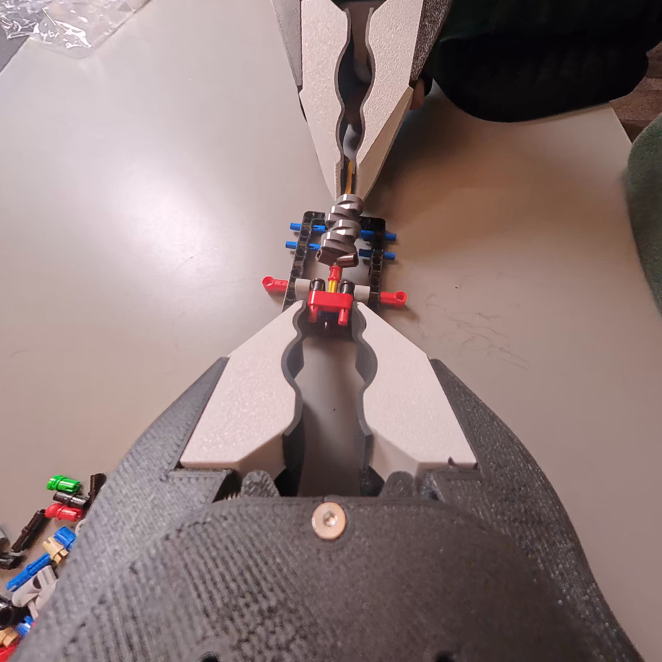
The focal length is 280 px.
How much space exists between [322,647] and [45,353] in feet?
0.681

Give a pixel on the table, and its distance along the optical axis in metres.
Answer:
[143, 179], 0.214 metres

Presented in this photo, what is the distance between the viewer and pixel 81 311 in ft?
0.562

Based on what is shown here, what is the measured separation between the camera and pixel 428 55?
14.0 cm

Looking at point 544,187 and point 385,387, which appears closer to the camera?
point 385,387

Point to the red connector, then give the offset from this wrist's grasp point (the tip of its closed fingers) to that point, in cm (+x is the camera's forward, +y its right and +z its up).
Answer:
(329, 299), offset (-0.8, -0.1, 0.2)

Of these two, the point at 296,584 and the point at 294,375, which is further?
the point at 294,375

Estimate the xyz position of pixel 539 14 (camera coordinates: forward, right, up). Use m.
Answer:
(0.224, 0.168, 0.254)

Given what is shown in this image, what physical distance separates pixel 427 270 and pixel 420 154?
11.0cm

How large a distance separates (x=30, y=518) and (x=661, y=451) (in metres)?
0.311

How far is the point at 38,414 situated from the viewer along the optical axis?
0.148m

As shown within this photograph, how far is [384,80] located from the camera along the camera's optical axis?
0.475 ft

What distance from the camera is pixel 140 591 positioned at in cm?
4.2

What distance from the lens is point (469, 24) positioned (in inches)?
8.90

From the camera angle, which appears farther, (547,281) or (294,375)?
(547,281)

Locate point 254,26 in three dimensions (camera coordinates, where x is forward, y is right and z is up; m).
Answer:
(0.297, -0.081, 0.326)

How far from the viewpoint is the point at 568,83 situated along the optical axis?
0.230m

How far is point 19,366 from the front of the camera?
0.158 metres

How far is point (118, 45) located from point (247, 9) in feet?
0.474
